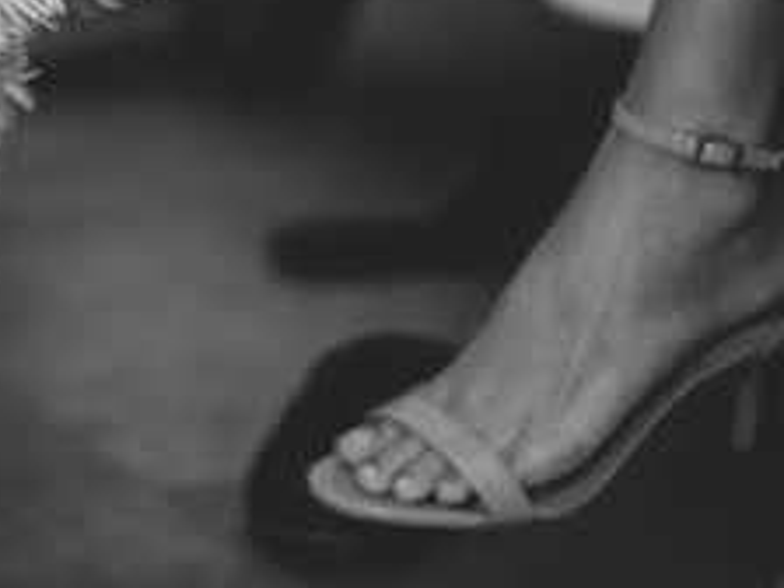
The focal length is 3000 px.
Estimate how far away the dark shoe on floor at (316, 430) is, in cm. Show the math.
Endpoints: (355, 338), (355, 576)
Real size: about 13.4 cm
Size in the image = 576 - 338 = 238 px
Distance from the camera = focal length * real size / size in the image = 3000 * 13.4 / 238 = 168.9 cm
